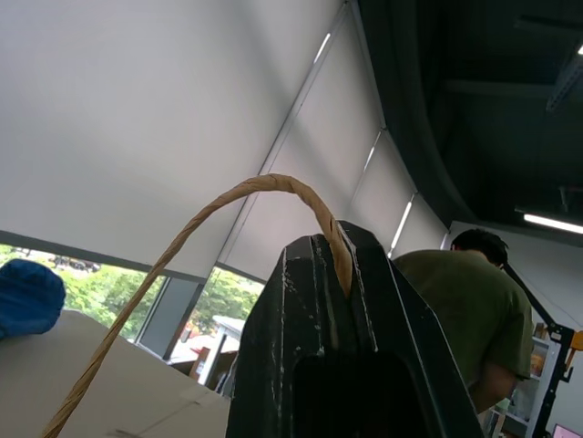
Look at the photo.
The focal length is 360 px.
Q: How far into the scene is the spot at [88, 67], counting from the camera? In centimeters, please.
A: Roughly 86.3 centimeters.
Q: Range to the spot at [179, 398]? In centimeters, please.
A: I'd estimate 65.4 centimeters.
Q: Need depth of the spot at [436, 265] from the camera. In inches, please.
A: About 38.4 inches from the camera.
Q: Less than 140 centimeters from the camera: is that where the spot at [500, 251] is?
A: Yes
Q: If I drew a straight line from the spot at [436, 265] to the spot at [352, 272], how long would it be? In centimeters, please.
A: Somewhere around 98.9 centimeters.
